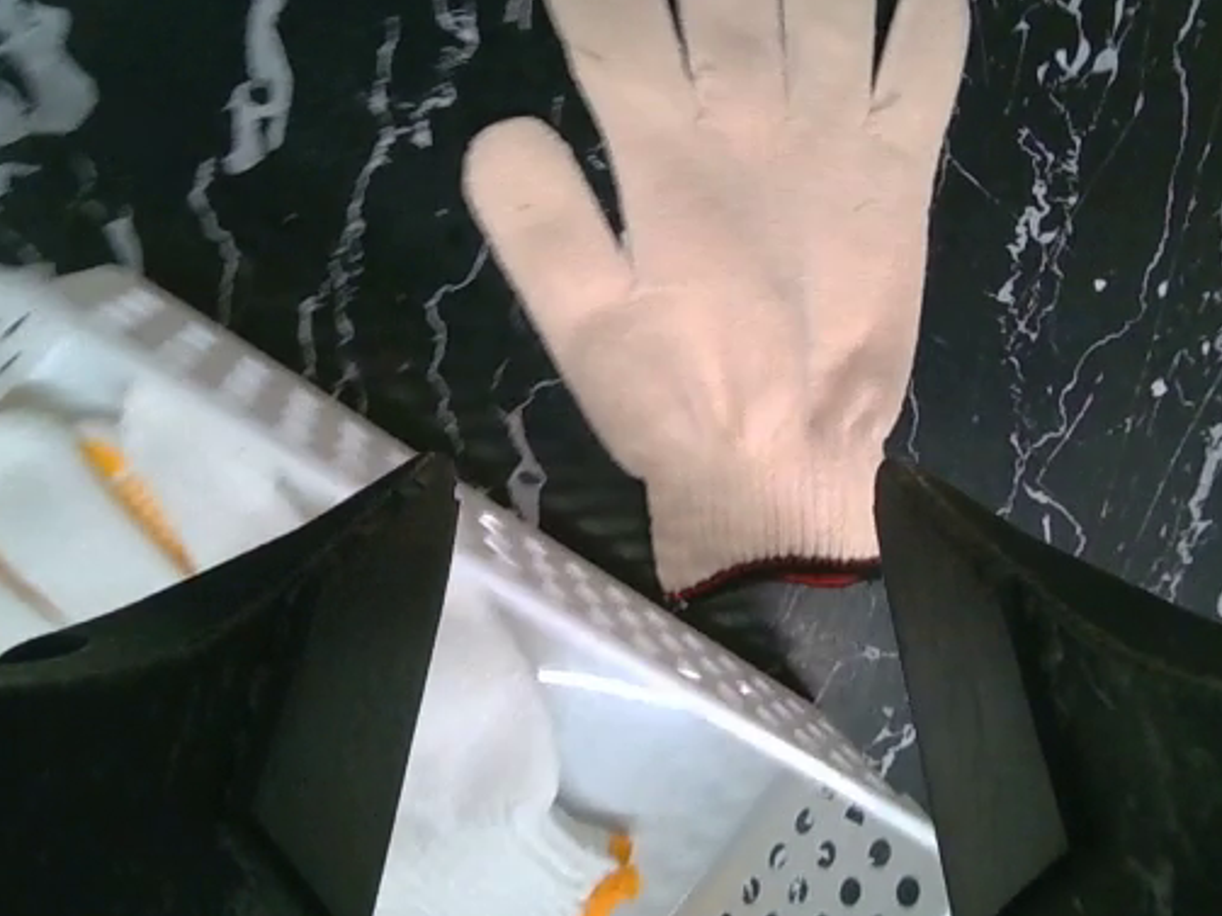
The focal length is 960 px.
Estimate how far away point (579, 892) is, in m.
0.30
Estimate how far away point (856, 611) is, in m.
0.33
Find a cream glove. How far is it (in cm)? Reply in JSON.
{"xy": [732, 343], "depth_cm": 28.6}
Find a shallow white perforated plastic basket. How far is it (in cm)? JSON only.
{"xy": [766, 829], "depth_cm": 32.0}
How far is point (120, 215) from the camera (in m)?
0.24
